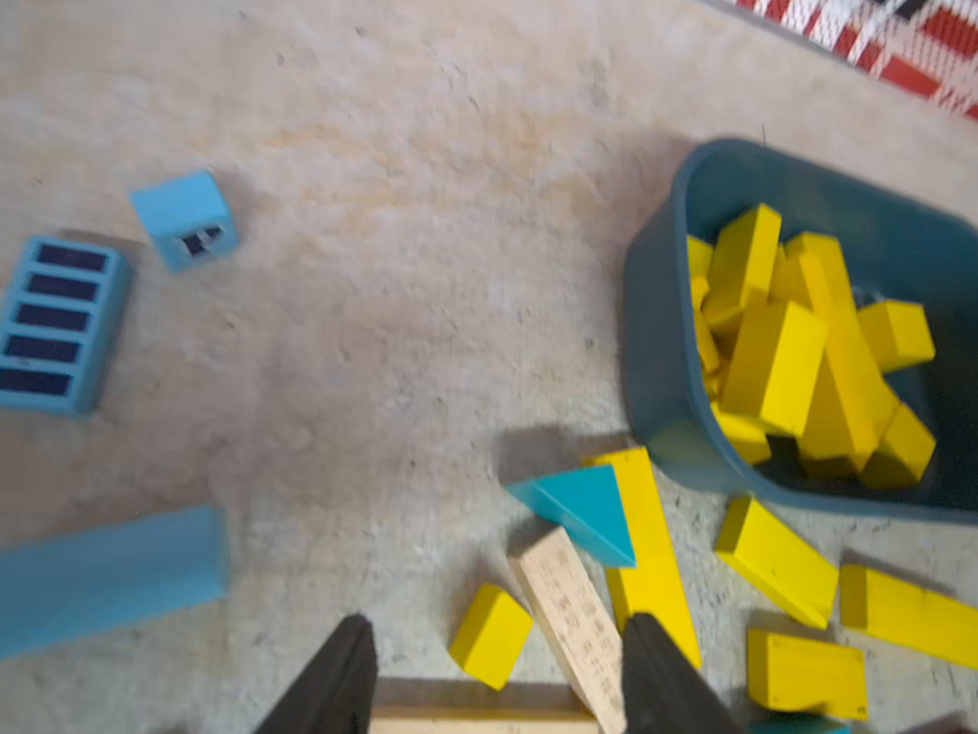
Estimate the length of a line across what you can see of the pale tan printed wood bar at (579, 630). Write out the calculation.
Actual span ≈ 2.8 cm
Opposite edges: (550, 646), (610, 615)
Span in the image = √((610 - 550)² + (646 - 615)²) = 68 px
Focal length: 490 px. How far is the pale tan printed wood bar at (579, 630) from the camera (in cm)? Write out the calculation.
Distance = focal length · actual span / span in the image = 490 · 2.8 / 68 = 20.2 cm
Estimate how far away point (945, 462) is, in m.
0.302
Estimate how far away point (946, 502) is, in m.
0.286
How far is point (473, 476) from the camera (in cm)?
21.8
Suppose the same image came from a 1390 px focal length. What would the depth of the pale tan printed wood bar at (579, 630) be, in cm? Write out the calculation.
Distance = focal length · actual span / span in the image = 1390 · 2.8 / 68 = 57.2 cm
